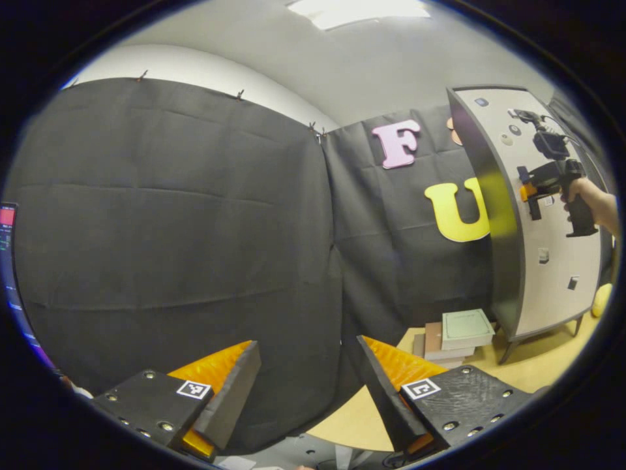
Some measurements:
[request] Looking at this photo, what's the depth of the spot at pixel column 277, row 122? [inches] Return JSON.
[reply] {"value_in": 41.7}
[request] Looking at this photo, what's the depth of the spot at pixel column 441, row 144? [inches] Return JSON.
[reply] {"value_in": 35.1}
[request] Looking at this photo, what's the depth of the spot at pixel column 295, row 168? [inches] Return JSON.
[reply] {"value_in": 42.2}
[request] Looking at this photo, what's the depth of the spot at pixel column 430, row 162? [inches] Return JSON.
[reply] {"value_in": 36.6}
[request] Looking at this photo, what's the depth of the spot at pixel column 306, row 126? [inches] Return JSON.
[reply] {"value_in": 50.8}
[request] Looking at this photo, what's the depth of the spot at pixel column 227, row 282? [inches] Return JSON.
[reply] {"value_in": 25.0}
